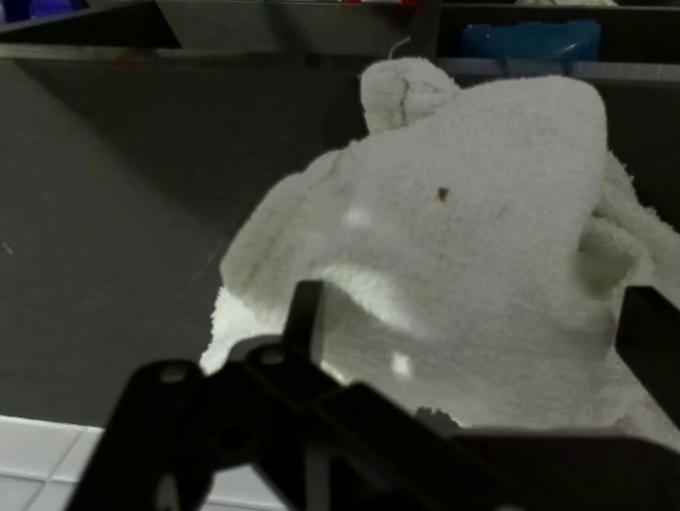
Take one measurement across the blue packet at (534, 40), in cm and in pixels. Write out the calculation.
Real size ≈ 11.3 cm
Opposite edges: (461, 40), (599, 40)
Apparent size = 599 - 461 = 138 px
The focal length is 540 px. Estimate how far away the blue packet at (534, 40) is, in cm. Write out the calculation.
Depth = focal length * real size / apparent size = 540 * 11.3 / 138 = 44.2 cm
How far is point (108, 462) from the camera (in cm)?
8.3
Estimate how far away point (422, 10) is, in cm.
44.3
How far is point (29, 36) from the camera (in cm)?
35.3
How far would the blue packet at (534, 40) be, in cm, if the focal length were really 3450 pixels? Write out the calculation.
Depth = focal length * real size / apparent size = 3450 * 11.3 / 138 = 282.5 cm
